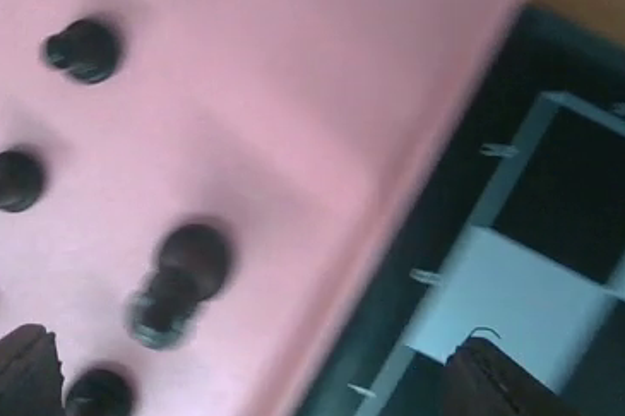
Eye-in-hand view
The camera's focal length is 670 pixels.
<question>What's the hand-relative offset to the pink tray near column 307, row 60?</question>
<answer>10 millimeters right; 18 millimeters up; 79 millimeters forward</answer>
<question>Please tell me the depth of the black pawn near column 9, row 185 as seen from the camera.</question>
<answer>161 millimeters</answer>
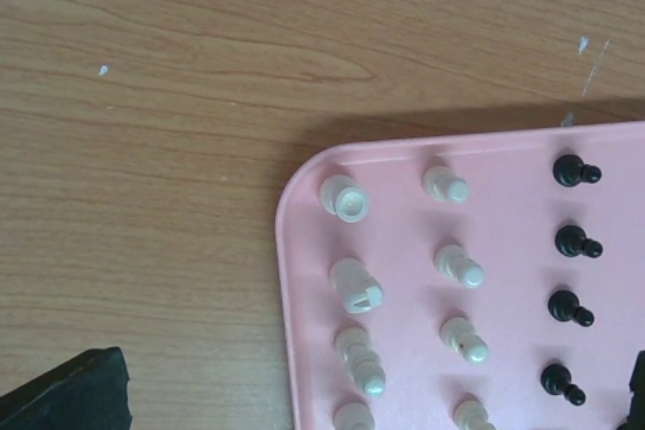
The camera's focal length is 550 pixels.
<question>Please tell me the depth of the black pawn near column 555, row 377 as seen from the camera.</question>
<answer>272 millimeters</answer>
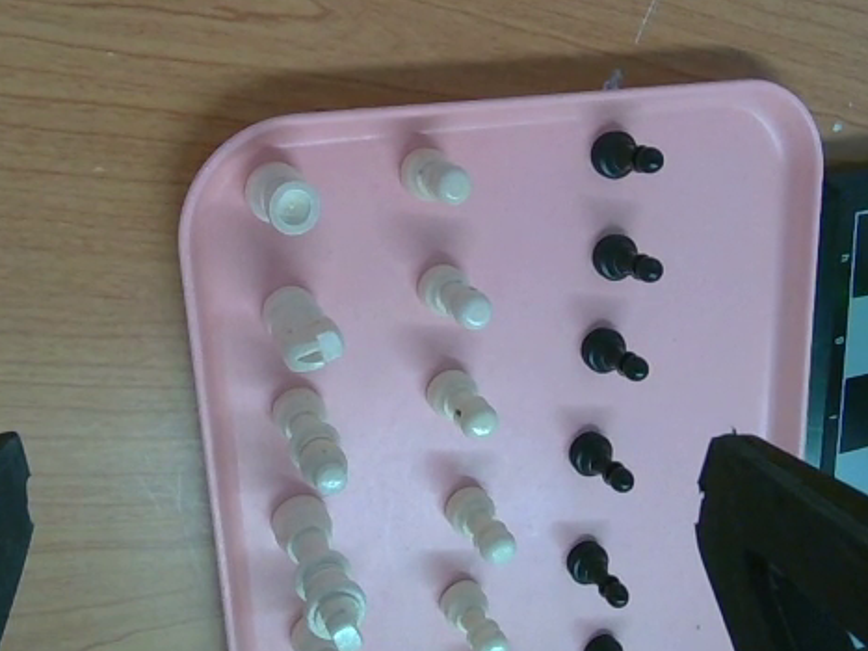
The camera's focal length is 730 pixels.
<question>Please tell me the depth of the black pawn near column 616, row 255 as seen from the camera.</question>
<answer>242 millimeters</answer>
